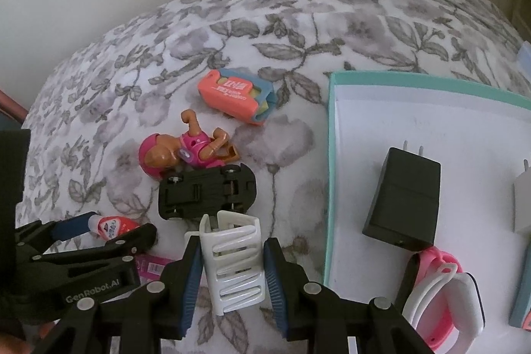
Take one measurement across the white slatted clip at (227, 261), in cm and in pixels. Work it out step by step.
True size ≈ 2.8 cm
Endpoints: (204, 265), (262, 256)
Apparent size = √((262 - 204)² + (265 - 256)²) = 59 px
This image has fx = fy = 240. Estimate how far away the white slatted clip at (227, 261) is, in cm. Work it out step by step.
Depth = focal length · true size / apparent size = 240 · 2.8 / 59 = 11.4 cm
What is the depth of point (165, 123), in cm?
23.3
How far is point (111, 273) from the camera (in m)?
0.115
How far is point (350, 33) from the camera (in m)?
0.185
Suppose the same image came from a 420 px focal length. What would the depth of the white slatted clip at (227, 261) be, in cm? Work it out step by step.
Depth = focal length · true size / apparent size = 420 · 2.8 / 59 = 19.9 cm
